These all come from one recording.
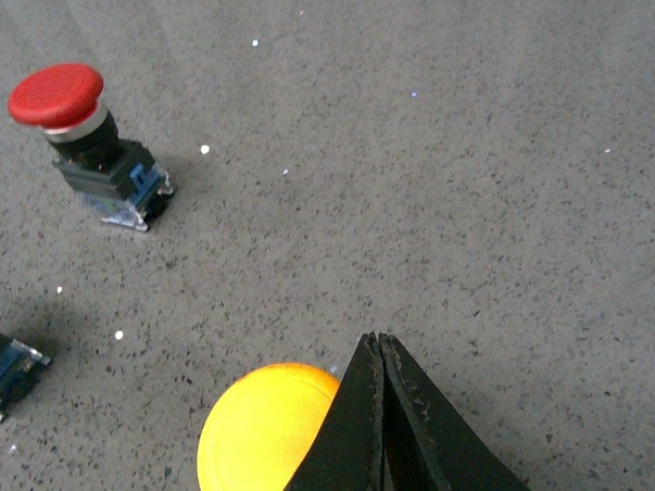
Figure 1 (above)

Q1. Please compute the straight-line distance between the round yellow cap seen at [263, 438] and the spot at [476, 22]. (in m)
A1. 0.325 meters

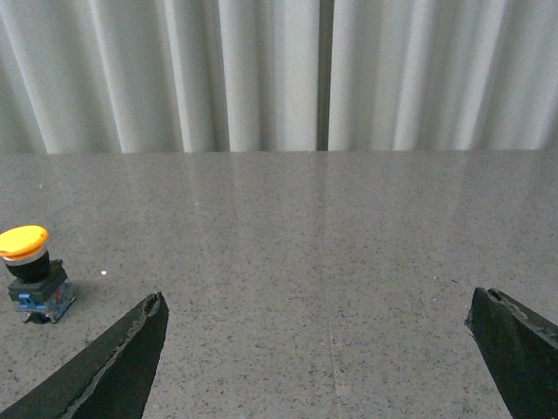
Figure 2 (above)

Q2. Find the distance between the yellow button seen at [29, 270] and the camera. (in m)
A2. 0.289 meters

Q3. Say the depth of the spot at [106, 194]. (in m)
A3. 0.523 meters

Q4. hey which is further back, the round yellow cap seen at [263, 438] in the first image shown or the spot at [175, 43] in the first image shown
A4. The spot at [175, 43] in the first image shown

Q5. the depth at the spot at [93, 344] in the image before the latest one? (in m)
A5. 0.193 meters

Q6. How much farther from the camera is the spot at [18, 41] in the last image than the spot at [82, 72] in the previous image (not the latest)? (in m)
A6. 0.414 meters

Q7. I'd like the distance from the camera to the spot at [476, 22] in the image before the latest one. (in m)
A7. 0.314 meters

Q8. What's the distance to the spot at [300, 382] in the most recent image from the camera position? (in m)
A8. 0.262 meters

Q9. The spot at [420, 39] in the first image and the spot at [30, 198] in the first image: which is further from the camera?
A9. The spot at [420, 39] in the first image

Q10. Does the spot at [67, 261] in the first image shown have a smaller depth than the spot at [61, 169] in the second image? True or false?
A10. True

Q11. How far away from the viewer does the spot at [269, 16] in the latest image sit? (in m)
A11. 0.607 meters

